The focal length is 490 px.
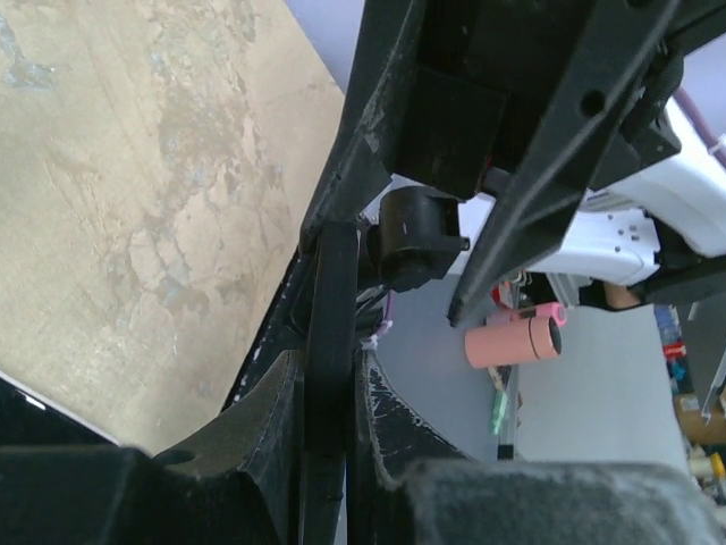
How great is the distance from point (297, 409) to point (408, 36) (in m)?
0.139

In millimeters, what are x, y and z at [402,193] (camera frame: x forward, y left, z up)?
(450, -36, 72)

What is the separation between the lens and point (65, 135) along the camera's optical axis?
321 millimetres

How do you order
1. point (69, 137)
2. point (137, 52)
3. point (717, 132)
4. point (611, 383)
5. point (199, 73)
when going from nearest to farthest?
point (69, 137) < point (137, 52) < point (199, 73) < point (717, 132) < point (611, 383)

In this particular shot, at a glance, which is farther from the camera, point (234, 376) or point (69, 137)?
point (234, 376)

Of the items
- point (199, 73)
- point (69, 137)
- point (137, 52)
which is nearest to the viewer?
point (69, 137)

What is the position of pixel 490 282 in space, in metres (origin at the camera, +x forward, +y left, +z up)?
(0.167, -0.044, -0.003)

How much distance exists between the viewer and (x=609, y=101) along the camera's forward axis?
0.151 metres

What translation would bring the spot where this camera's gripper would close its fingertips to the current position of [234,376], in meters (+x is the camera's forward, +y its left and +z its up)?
(0.246, 0.095, -0.058)

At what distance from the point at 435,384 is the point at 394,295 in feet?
0.461

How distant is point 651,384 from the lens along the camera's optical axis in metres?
2.538

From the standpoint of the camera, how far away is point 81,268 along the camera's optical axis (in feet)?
1.016

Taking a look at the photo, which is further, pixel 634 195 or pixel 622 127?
pixel 634 195

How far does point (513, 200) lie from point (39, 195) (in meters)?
0.288

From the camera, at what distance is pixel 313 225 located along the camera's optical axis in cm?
16.8

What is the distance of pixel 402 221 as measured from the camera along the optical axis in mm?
436

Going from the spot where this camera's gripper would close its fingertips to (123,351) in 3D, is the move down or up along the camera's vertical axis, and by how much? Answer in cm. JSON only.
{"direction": "down", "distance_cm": 2.6}

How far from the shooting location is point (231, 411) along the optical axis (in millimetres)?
93

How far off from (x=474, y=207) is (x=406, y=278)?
0.095 meters

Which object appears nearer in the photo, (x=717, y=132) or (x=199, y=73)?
(x=199, y=73)

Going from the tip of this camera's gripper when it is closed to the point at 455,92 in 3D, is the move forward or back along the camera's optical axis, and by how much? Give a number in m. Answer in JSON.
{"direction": "forward", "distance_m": 0.049}

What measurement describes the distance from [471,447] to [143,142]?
59.2 centimetres

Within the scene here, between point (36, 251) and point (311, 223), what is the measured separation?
216mm

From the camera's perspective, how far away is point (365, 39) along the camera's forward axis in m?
0.175

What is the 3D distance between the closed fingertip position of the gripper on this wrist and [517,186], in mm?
80

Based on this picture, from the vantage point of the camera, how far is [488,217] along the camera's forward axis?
0.157 m

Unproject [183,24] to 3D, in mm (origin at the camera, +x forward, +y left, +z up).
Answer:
(435, 162, 222)
